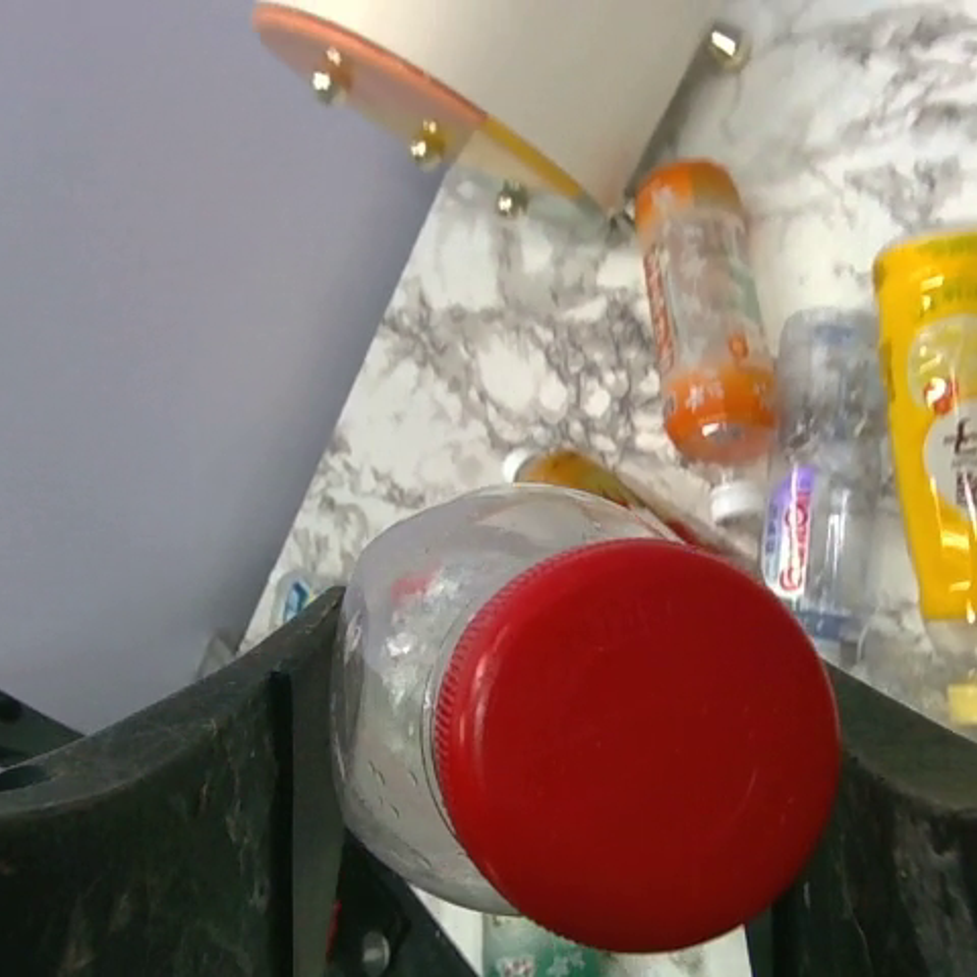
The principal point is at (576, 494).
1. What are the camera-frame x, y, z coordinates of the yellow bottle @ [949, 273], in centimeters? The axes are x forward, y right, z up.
(38.4, 16.3, 9.6)
